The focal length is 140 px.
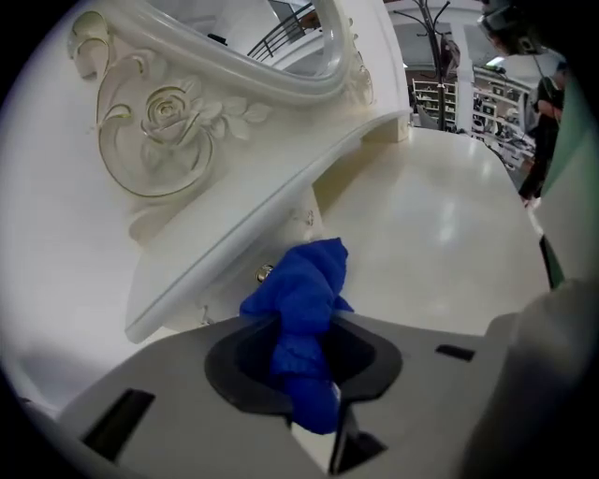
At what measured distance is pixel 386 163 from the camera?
0.25 metres

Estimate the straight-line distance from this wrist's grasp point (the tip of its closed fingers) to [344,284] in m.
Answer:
0.04

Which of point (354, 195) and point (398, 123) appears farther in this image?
point (398, 123)

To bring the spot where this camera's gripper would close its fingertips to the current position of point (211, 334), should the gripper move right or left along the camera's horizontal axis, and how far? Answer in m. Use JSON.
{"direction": "left", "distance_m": 0.052}

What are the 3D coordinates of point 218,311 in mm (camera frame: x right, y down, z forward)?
(-64, 56, 96)

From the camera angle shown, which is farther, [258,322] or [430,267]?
[430,267]

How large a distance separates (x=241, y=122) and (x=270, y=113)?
0.05m

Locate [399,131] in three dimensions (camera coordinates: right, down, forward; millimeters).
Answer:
(274, -298, 283)

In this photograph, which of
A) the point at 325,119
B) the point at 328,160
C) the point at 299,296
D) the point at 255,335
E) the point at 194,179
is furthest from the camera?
the point at 325,119

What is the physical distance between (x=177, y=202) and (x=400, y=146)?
49.0 centimetres

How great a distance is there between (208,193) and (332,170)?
234 millimetres

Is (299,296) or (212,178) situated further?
(212,178)

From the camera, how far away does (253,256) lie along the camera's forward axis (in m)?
0.10

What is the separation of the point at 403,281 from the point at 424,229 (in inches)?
3.00

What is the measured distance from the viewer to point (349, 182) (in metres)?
0.23

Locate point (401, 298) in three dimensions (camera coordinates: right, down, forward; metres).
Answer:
(0.090, 0.053, 0.103)

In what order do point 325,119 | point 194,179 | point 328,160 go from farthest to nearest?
point 325,119 > point 194,179 > point 328,160

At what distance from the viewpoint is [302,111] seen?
200 millimetres

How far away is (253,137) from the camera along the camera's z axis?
0.17 metres

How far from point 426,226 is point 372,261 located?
0.290ft

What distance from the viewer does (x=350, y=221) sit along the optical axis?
0.580ft

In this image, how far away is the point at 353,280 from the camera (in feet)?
0.42

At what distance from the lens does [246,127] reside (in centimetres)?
15.7

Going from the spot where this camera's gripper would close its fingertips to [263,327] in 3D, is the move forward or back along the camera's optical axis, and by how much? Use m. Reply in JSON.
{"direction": "back", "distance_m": 0.042}

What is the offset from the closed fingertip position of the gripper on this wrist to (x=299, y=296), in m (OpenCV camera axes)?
(-0.008, -0.018, -0.026)

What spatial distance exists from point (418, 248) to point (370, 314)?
0.09 meters

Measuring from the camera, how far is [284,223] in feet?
0.37
